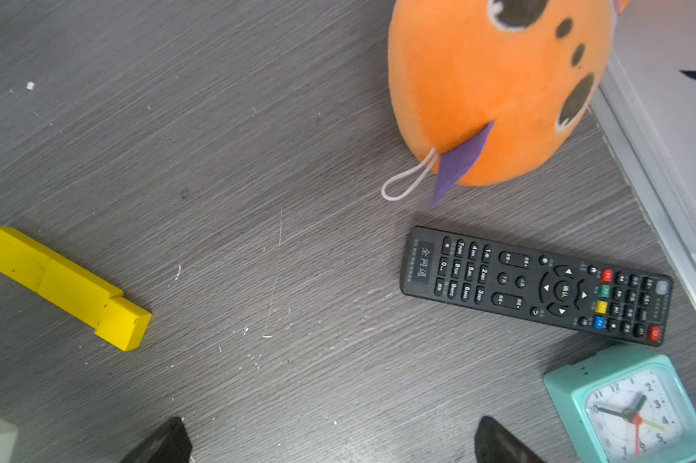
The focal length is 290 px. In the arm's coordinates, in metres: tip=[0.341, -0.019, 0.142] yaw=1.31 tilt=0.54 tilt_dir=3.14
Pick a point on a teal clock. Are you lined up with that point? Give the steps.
Teal clock: pixel (626, 416)
Spot straight below the gripper: (366, 344)
Gap right in the picture: about 0.158 m
Gap up in the picture: about -0.030 m
Picture right, in the arm's axes = (cos(yaw), sin(yaw)) = (cos(1.31), sin(1.31)) = (0.258, 0.966)
Picture up, in the arm's axes = (-sin(yaw), cos(yaw)) = (-0.966, 0.258)
Move = gap right * picture right + gap up * picture up = 0.158 * (0.258, 0.966) + (-0.030) * (-0.966, 0.258) = (0.070, 0.145) m
Target = tip + move = (0.341, -0.019) + (0.070, 0.145) = (0.411, 0.126) m
Distance to move = sqrt(0.070^2 + 0.145^2) = 0.161 m
Lined up (within 0.02 m)? 0.161 >= 0.02, so no
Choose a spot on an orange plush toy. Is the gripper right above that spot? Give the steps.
Orange plush toy: pixel (495, 89)
Spot straight below the gripper: (366, 344)
Gap right in the picture: about 0.063 m
Gap up in the picture: about 0.124 m
Picture right, in the arm's axes = (cos(yaw), sin(yaw)) = (cos(1.31), sin(1.31)) = (0.258, 0.966)
Picture up, in the arm's axes = (-sin(yaw), cos(yaw)) = (-0.966, 0.258)
Move = gap right * picture right + gap up * picture up = 0.063 * (0.258, 0.966) + 0.124 * (-0.966, 0.258) = (-0.104, 0.093) m
Target = tip + move = (0.341, -0.019) + (-0.104, 0.093) = (0.237, 0.074) m
Distance to move = sqrt((-0.104)^2 + 0.093^2) = 0.140 m
Lined up (within 0.02 m)? 0.140 >= 0.02, so no
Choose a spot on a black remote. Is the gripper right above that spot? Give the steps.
Black remote: pixel (535, 288)
Spot straight below the gripper: (366, 344)
Gap right in the picture: about 0.111 m
Gap up in the picture: about 0.040 m
Picture right, in the arm's axes = (cos(yaw), sin(yaw)) = (cos(1.31), sin(1.31)) = (0.258, 0.966)
Picture up, in the arm's axes = (-sin(yaw), cos(yaw)) = (-0.966, 0.258)
Move = gap right * picture right + gap up * picture up = 0.111 * (0.258, 0.966) + 0.040 * (-0.966, 0.258) = (-0.010, 0.118) m
Target = tip + move = (0.341, -0.019) + (-0.010, 0.118) = (0.331, 0.099) m
Distance to move = sqrt((-0.010)^2 + 0.118^2) = 0.118 m
Lined up (within 0.02 m)? 0.118 >= 0.02, so no
